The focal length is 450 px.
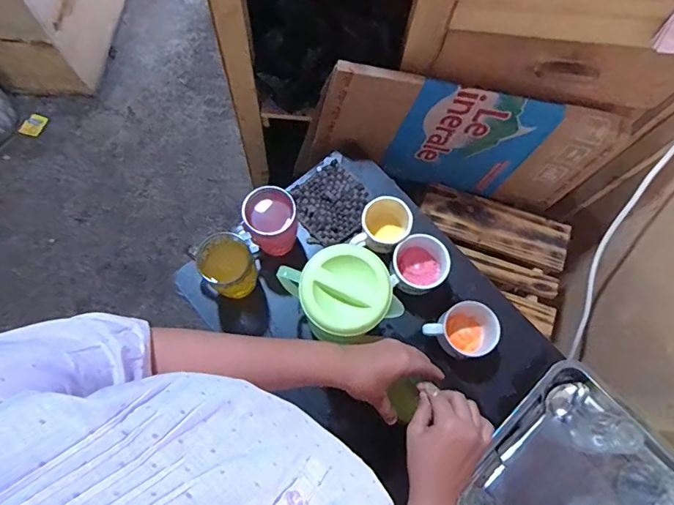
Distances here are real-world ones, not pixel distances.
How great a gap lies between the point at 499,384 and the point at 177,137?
4.581ft

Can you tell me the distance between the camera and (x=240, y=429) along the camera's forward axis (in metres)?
0.310

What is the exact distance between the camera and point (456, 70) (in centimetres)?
72.8

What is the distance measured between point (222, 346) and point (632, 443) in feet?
1.796

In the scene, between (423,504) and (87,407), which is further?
(423,504)

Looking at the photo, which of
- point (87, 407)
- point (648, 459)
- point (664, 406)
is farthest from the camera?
point (664, 406)

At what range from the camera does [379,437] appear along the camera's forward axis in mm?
674

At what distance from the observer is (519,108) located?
0.744 meters

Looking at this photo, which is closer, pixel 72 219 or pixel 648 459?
pixel 648 459

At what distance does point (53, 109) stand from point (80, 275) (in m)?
0.685

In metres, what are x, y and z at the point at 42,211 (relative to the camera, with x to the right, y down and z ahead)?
(-1.020, -0.143, 1.569)

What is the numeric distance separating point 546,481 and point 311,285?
0.468 meters

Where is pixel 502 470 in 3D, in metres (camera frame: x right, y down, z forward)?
(0.245, 0.323, 0.670)

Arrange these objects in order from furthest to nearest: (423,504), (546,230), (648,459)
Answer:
(546,230) > (648,459) > (423,504)

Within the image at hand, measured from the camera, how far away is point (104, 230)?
1548mm

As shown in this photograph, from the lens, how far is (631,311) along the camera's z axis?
876 millimetres

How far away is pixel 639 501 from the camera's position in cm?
64.1

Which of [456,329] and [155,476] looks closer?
[155,476]

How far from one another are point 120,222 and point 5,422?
1479 millimetres

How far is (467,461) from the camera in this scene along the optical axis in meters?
0.479

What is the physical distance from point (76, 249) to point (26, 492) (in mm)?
1527

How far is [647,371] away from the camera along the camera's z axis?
82.4 cm

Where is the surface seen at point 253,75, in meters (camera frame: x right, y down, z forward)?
(-0.144, -0.308, 0.786)
